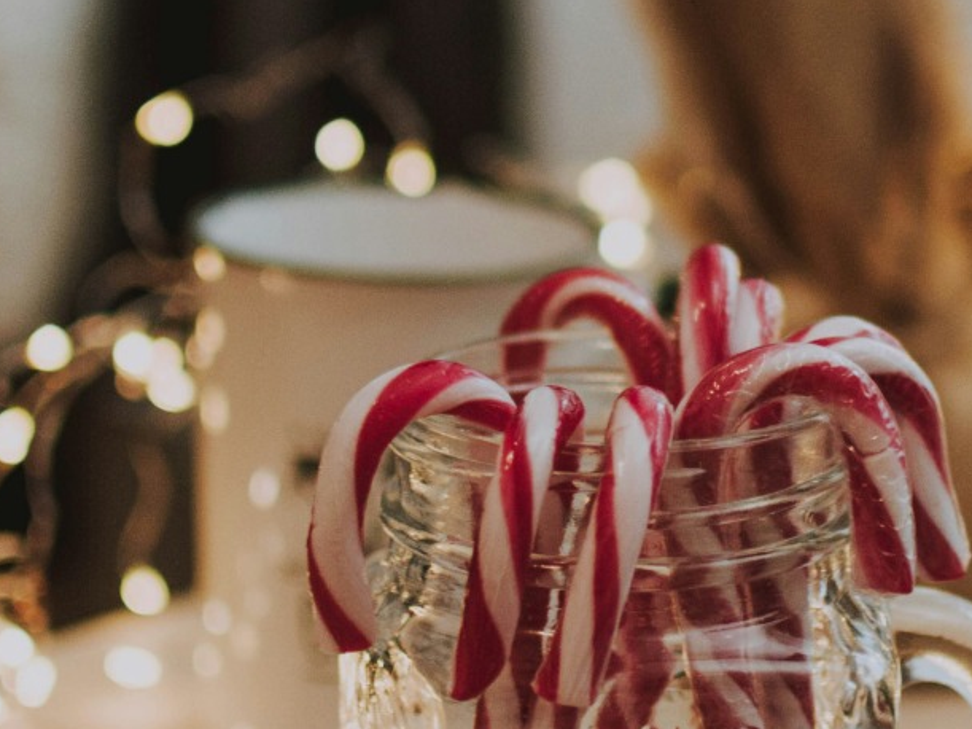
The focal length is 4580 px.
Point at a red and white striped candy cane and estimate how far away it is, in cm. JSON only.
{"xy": [608, 548], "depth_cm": 64.4}
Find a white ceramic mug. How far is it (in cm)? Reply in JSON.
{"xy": [282, 408], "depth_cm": 83.8}
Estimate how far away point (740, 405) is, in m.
0.68
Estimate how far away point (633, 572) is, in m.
0.65
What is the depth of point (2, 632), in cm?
88.6
